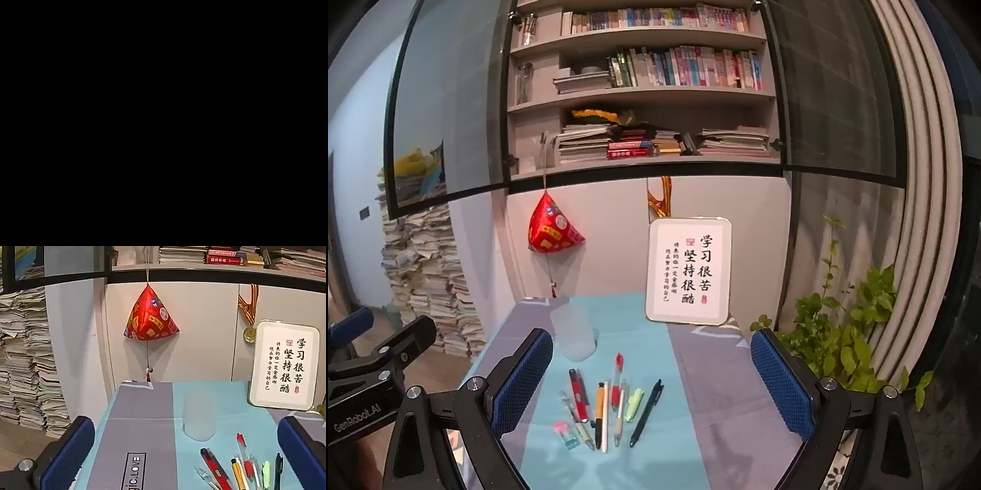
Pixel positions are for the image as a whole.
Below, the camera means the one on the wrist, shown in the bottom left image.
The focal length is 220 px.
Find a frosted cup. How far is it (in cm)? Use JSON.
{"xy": [200, 415], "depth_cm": 43.4}
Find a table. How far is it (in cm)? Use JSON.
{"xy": [148, 443], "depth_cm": 44.3}
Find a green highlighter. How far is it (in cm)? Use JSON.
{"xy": [266, 473], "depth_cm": 35.2}
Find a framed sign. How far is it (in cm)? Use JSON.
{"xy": [286, 368], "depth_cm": 56.7}
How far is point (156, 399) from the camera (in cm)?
60.8
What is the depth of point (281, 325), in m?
0.578
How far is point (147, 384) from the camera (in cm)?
68.3
